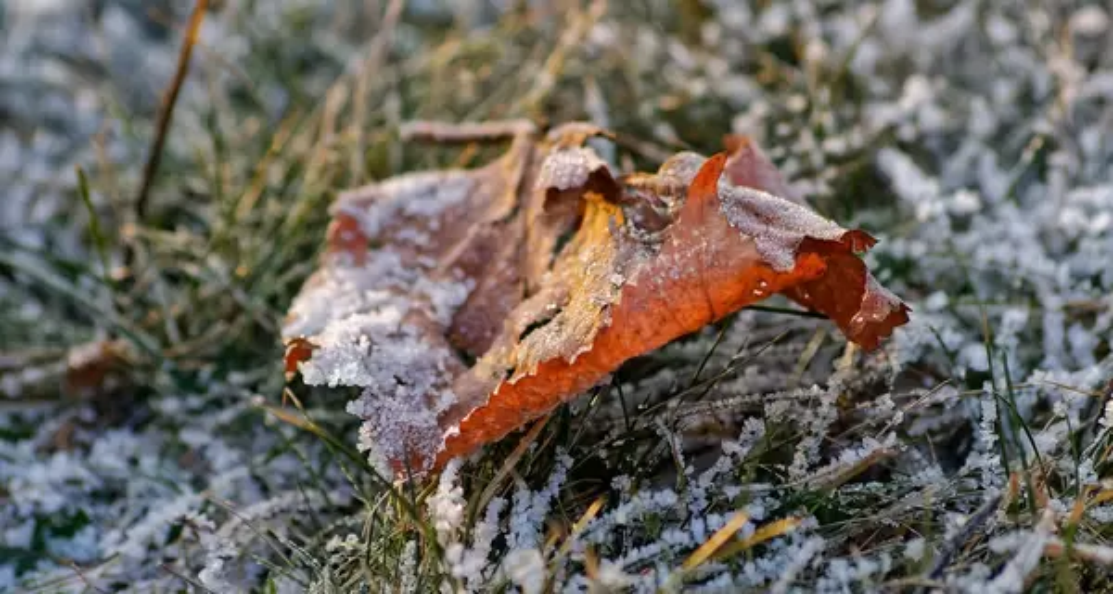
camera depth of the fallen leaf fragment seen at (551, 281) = 0.21 m
